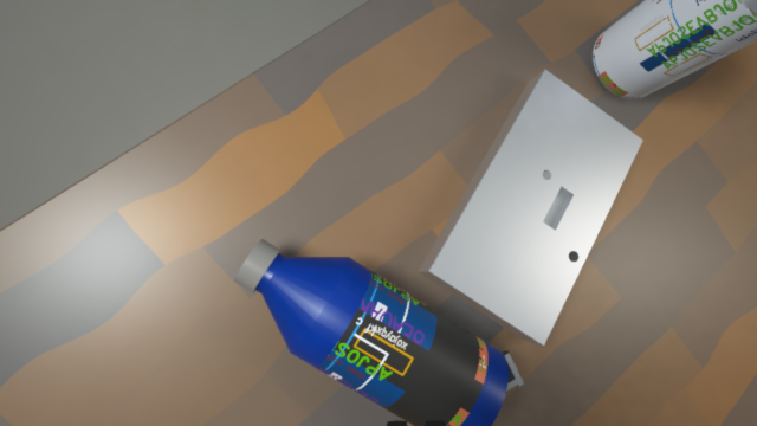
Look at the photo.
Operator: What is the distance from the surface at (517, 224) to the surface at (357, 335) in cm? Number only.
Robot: 14.5
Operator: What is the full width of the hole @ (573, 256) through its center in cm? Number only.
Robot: 0.9
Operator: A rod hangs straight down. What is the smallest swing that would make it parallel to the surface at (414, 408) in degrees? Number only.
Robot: 48
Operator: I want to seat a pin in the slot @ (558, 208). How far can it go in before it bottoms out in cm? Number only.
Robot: 0.7
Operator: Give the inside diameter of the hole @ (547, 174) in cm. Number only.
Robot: 0.7
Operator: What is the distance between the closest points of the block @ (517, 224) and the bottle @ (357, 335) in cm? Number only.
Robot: 2.1
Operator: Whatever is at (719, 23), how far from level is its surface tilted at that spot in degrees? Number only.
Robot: 90
